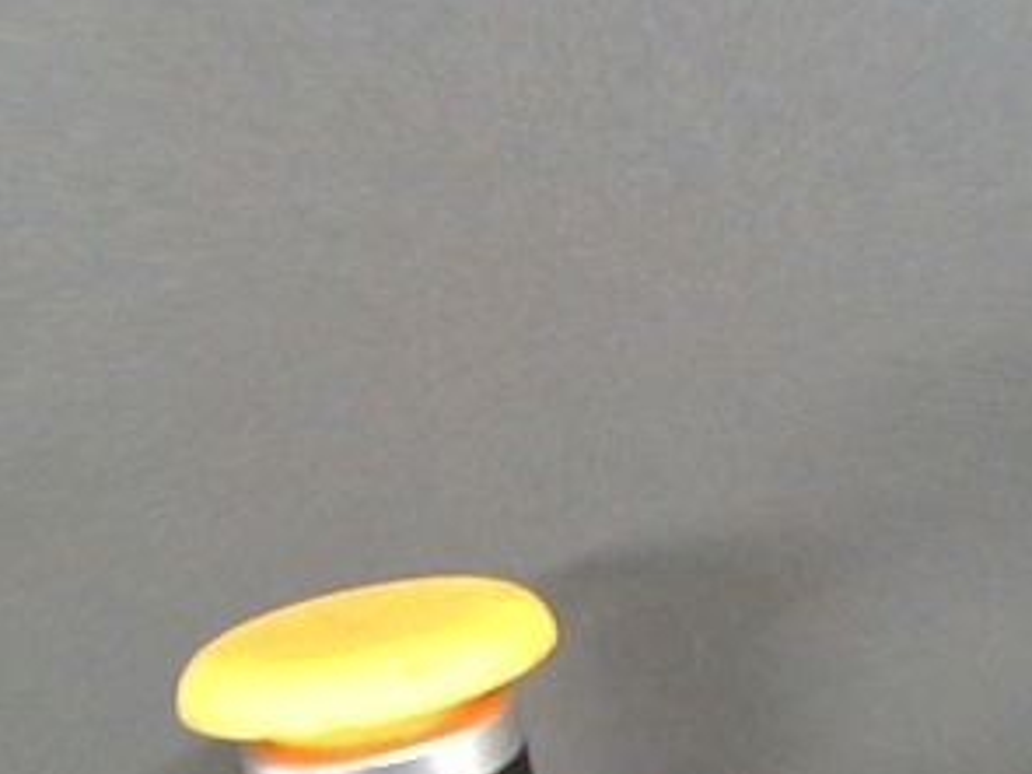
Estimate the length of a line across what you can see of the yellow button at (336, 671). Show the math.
Actual span ≈ 3.8 cm
Endpoints: (180, 698), (553, 636)
Apparent span = √((553 − 180)² + (698 − 636)²) = 378 px
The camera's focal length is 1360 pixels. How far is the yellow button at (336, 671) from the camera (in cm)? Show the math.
Distance = focal length × actual span / apparent span = 1360 × 3.8 / 378 = 13.7 cm
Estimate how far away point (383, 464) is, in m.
0.197
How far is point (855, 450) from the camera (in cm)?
19.6
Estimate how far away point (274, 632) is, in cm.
14.2
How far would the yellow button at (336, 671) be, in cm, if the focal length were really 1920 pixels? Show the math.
Distance = focal length × actual span / apparent span = 1920 × 3.8 / 378 = 19.3 cm
